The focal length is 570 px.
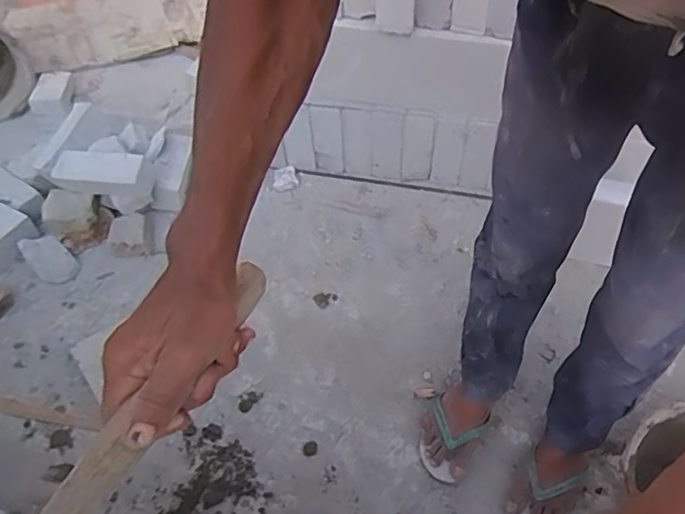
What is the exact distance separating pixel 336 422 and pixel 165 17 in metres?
1.39

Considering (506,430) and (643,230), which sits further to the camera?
(506,430)

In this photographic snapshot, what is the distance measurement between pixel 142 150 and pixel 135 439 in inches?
46.47

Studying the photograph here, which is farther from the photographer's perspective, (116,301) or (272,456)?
(116,301)

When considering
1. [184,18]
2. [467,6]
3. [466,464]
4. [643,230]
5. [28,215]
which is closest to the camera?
[643,230]

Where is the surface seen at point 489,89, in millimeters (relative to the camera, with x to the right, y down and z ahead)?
(328, -363, 1251)

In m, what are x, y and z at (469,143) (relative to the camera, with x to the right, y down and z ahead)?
(0.309, -0.267, 1.358)

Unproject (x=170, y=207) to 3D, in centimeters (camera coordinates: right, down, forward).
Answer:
(-39.0, -11.0, 143.5)

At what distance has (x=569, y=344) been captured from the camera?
1165 millimetres

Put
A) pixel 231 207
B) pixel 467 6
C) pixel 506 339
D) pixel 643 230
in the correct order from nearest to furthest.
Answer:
pixel 231 207
pixel 643 230
pixel 506 339
pixel 467 6

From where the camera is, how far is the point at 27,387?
1.22m

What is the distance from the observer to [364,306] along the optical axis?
128.1 cm

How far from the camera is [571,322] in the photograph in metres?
1.18

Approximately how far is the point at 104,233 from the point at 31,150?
364 millimetres

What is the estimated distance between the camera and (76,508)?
1.169 ft

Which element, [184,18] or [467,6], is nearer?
[467,6]

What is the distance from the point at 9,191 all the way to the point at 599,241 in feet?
4.46

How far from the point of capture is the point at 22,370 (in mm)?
1239

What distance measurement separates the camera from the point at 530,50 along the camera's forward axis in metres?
0.57

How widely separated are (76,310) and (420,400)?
757 millimetres

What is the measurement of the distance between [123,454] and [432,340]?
2.972 ft

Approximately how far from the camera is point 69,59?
1856mm

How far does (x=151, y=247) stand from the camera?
137.8 centimetres
